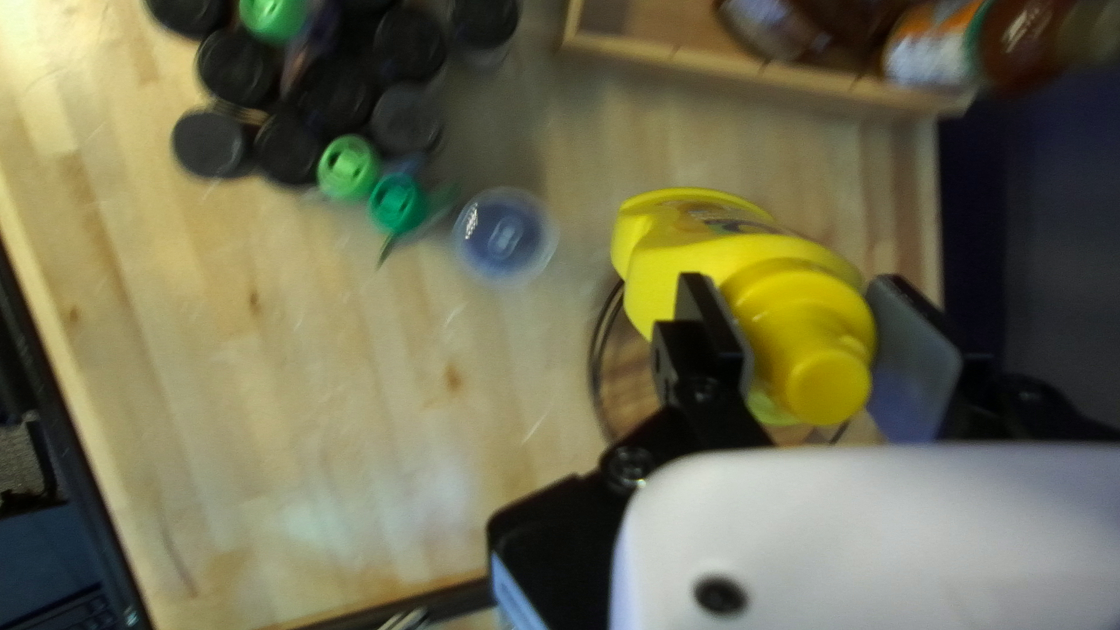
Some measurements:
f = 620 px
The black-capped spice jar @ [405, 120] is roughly 1.8 in across.
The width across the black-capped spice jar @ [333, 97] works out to 1.8 in.
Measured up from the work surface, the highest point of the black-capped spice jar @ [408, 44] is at 4.3 in.
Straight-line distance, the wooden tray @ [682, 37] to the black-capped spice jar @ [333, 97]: 10.9 in.
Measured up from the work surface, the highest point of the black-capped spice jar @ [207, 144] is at 4.4 in.
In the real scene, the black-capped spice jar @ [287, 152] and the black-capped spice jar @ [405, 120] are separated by 2.9 in, point to point.
